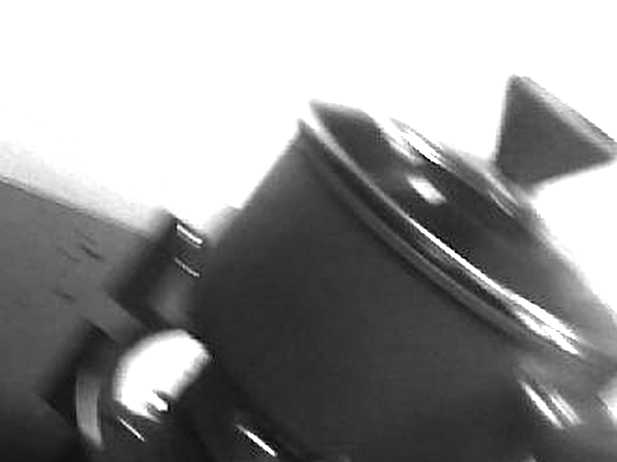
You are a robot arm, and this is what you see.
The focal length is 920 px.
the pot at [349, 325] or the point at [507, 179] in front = The pot at [349, 325]
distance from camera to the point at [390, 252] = 26 cm
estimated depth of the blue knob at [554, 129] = 31 cm
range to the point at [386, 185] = 28 cm
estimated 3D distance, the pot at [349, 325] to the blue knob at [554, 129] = 10 cm
